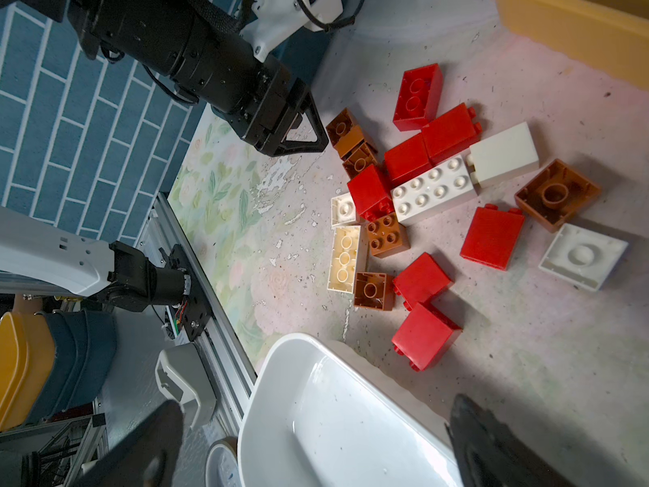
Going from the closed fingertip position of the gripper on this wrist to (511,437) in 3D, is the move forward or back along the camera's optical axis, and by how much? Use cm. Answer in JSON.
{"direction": "back", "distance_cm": 1.9}

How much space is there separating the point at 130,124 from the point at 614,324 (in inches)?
30.22

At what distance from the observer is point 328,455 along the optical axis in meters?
0.272

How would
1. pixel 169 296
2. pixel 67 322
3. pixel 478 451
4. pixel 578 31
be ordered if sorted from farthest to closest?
pixel 67 322
pixel 169 296
pixel 578 31
pixel 478 451

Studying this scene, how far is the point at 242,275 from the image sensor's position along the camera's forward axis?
1.348 ft

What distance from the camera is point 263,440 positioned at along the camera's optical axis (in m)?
0.274

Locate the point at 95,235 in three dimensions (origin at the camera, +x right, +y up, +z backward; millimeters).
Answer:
(-564, 18, -637)

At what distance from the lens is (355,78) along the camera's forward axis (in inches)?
13.70

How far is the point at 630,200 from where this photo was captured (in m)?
0.189

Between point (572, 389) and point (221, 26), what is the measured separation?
0.331 m

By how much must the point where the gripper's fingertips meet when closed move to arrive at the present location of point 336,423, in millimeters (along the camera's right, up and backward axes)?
(17, -116, -179)

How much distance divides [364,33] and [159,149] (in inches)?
20.42

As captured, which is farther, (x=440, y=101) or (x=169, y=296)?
(x=169, y=296)

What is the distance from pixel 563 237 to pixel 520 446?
173mm

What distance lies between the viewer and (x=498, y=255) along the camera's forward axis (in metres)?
0.211

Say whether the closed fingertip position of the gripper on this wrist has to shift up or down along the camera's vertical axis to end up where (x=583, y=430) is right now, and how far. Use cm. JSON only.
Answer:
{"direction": "down", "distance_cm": 5.6}

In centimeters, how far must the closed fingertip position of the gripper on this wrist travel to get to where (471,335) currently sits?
17.9

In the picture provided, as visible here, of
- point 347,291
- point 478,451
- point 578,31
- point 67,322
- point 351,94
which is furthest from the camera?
point 67,322

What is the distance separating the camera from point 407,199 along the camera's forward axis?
25.8 centimetres

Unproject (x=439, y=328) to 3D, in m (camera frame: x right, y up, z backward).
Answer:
(0.085, -0.060, -0.209)

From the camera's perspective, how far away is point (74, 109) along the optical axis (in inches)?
19.76

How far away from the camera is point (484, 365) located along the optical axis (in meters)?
0.215

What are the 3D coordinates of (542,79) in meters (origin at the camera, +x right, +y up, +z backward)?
(0.170, 0.120, -0.230)

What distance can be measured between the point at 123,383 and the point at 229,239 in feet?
1.523

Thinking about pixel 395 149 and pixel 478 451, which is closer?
pixel 478 451

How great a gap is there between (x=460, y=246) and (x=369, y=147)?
12.9cm

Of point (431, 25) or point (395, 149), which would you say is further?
point (431, 25)
